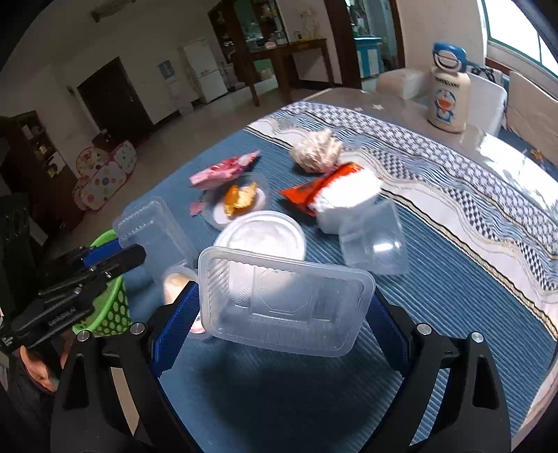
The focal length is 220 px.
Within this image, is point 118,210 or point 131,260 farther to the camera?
point 118,210

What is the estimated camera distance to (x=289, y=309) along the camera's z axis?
0.394 ft

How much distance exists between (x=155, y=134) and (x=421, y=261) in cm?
453.3

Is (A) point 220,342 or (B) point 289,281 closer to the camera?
(B) point 289,281

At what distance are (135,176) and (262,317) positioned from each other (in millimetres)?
3022

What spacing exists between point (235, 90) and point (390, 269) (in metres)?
4.736

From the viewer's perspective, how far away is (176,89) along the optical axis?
3.421 meters

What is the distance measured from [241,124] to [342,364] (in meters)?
2.560

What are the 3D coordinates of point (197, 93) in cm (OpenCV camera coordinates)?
(-174.2, -277.3, 367.8)

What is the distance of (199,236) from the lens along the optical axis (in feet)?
0.873

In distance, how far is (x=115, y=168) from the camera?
2.129m

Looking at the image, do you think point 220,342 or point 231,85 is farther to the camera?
point 231,85

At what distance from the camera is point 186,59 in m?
2.931

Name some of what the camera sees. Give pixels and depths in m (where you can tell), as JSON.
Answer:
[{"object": "clear cup", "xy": [375, 240]}, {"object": "clear plastic lid", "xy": [286, 300]}, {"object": "white round lid", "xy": [262, 237], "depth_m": 0.208}, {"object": "Doraemon bottle", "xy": [448, 94]}, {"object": "crumpled paper ball", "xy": [316, 150], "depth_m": 0.247}]

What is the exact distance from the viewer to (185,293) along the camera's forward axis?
0.309 feet

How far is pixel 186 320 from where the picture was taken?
0.288 ft

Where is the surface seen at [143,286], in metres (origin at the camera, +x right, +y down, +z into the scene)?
(-0.185, 0.084, 0.238)

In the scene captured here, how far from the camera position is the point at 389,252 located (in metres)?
0.150
